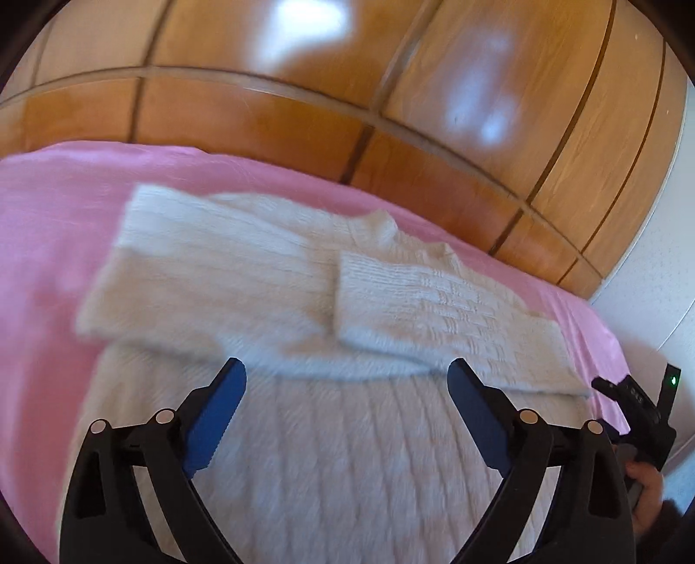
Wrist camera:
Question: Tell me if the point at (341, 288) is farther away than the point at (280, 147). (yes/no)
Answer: no

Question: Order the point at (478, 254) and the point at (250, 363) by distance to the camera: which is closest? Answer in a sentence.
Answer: Looking at the point at (478, 254) and the point at (250, 363), what sits nearer the lens is the point at (250, 363).

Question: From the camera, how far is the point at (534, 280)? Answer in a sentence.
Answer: The point at (534, 280) appears at a camera distance of 51.3 centimetres.

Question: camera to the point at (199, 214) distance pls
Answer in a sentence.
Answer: The z-distance from the camera to the point at (199, 214) is 16.8 centimetres.

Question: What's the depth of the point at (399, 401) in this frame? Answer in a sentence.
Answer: The camera sees the point at (399, 401) at a depth of 15.3 centimetres.

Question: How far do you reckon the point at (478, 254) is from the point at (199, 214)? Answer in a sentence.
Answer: The straight-line distance between the point at (478, 254) and the point at (199, 214) is 44.6 centimetres.

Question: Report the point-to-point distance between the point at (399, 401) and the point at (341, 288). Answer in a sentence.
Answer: The 3D distance between the point at (399, 401) and the point at (341, 288) comes to 8.6 centimetres.

